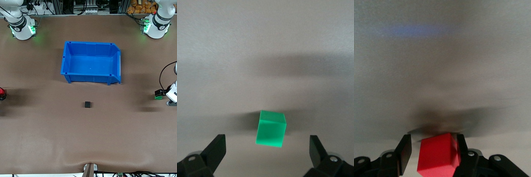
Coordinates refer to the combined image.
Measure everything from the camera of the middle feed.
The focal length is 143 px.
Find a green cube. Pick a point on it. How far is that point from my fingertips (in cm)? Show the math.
Where the fingertips would meet: at (268, 144), depth ≈ 16.4 cm
Green cube: at (271, 128), depth ≈ 16.5 cm
Ahead = object depth - fingertip depth = 16.5 - 16.4 = 0.1 cm
Right of the fingertips ≈ 0.4 cm
Down from the fingertips ≈ -1.8 cm
Straight-line distance = sqrt(ahead^2 + right^2 + down^2) = sqrt(0.1^2 + 0.4^2 + (-1.8)^2) = 1.8 cm
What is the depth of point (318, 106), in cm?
19.7
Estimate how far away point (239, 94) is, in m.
0.18
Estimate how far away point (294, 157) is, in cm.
21.0
